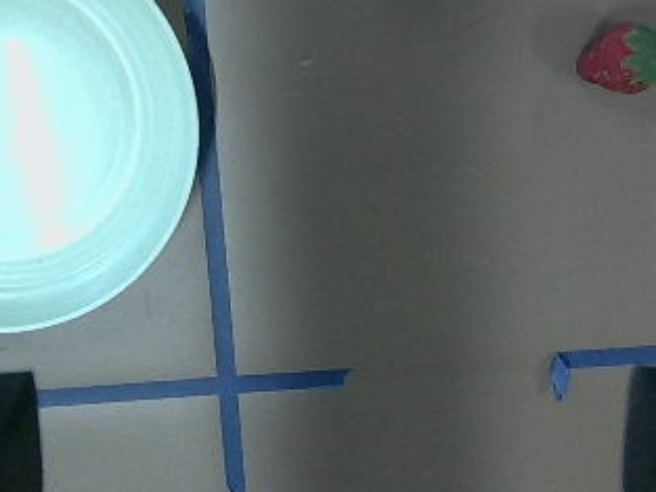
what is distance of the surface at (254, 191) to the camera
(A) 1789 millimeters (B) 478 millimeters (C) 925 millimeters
(B)
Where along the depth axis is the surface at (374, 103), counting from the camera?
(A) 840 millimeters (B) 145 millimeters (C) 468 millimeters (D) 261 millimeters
(C)
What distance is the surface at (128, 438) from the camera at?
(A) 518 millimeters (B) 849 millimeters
(A)
